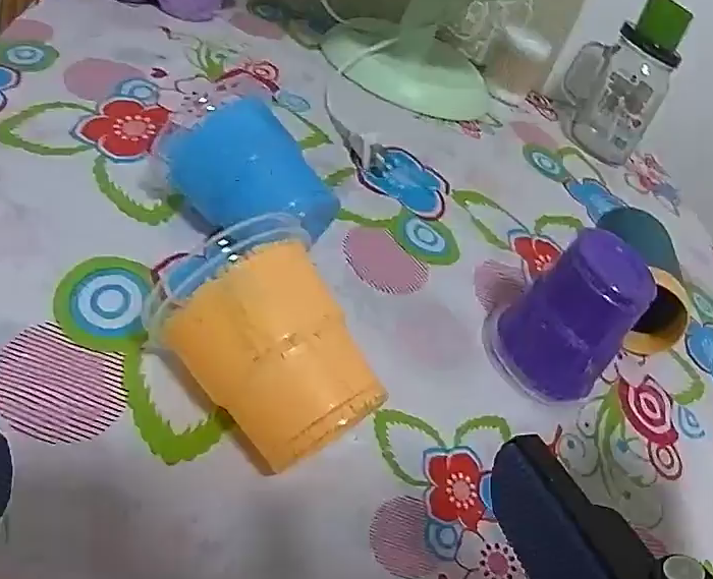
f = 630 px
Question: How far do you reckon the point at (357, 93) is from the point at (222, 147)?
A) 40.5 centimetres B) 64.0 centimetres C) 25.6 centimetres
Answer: C)

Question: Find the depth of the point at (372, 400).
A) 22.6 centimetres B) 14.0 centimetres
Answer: A)

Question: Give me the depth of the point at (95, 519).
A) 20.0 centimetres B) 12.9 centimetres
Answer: A)

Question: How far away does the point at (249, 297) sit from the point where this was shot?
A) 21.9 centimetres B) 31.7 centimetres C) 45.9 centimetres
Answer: A)

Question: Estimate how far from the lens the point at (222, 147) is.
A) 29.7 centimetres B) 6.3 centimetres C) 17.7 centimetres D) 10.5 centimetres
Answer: A)

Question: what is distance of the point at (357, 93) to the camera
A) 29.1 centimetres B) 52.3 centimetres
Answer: B)

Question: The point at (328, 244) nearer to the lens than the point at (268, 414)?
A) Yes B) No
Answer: B)

